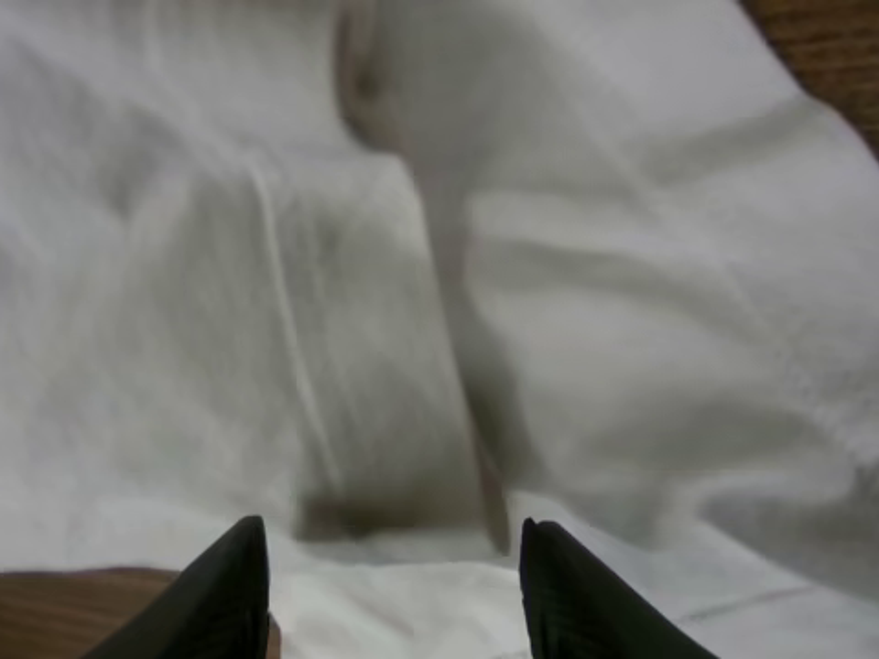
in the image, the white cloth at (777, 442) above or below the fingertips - above
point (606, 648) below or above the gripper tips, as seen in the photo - below
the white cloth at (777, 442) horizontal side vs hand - right
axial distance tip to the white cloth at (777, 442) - 9 millimeters
